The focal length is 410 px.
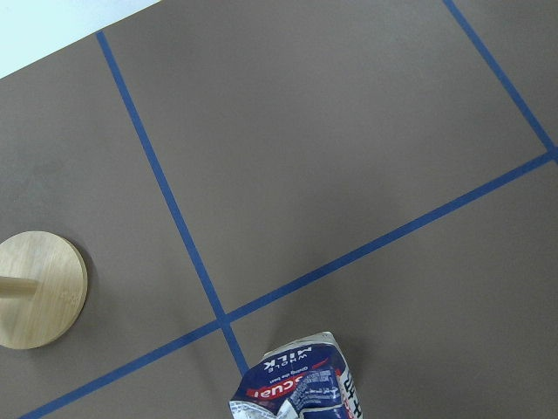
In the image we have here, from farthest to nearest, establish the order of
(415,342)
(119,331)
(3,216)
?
(3,216)
(119,331)
(415,342)

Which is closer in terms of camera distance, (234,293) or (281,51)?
(234,293)

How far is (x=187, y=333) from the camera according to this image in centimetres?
42.7

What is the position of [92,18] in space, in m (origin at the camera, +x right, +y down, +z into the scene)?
(-0.243, -0.252, 0.527)

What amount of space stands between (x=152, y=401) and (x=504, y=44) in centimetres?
55.5

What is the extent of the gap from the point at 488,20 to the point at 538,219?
242mm

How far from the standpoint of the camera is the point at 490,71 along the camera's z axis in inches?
18.24

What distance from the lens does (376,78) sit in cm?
47.3

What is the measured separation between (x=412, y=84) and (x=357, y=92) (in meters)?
0.064

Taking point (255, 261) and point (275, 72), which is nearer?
point (255, 261)

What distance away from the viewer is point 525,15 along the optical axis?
18.69 inches

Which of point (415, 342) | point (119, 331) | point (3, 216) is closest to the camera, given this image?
point (415, 342)

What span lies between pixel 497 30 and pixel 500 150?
149mm

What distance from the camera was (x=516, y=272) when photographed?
0.413m

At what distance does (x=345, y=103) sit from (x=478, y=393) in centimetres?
33.2

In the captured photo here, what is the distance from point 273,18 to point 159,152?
0.710 feet

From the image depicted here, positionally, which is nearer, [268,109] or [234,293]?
[234,293]

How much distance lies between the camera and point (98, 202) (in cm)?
46.8

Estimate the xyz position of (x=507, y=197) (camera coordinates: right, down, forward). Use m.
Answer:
(0.243, -0.015, 0.430)

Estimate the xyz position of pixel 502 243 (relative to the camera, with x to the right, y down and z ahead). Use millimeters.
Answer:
(231, 33, 420)

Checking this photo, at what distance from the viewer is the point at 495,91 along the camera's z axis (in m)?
0.457

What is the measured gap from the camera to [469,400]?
1.283 feet

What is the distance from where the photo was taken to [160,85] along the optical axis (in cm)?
49.5
